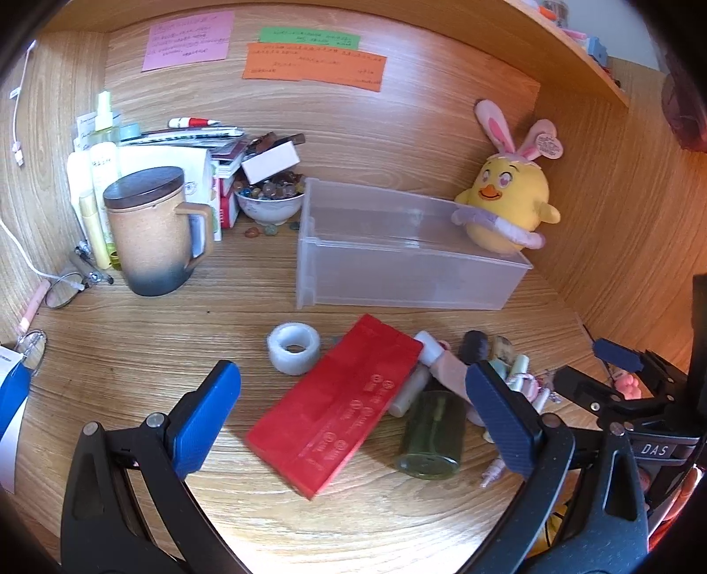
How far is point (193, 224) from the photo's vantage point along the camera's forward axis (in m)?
0.263

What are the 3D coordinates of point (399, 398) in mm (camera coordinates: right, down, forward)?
(32, 79, 176)

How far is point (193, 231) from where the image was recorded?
10.55 inches

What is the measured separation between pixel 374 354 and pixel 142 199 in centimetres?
22.5

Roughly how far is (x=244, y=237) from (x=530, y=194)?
424 millimetres

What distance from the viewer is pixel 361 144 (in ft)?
1.288

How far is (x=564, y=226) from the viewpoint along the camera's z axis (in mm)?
353

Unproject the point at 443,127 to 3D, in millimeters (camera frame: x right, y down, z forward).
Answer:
(155, -272, 391)

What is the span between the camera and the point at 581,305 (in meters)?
0.323

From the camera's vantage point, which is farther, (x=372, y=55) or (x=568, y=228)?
(x=568, y=228)

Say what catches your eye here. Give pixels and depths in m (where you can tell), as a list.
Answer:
- green bottle (433, 433): 0.138 m
- yellow plush chick (508, 208): 0.352 m
- red flat box (336, 406): 0.153 m
- wooden desk (221, 318): 0.229 m
- clear plastic bin (398, 270)
- lidded mug (153, 230): 0.187 m

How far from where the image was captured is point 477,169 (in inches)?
17.76

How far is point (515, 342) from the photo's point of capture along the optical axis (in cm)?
26.7

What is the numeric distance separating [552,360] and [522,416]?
26.7cm

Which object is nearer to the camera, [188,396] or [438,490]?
[188,396]

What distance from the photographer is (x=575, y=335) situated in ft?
0.958

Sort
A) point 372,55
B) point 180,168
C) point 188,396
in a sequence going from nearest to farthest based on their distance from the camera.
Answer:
point 188,396 → point 180,168 → point 372,55

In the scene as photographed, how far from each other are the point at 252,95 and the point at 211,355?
0.356m
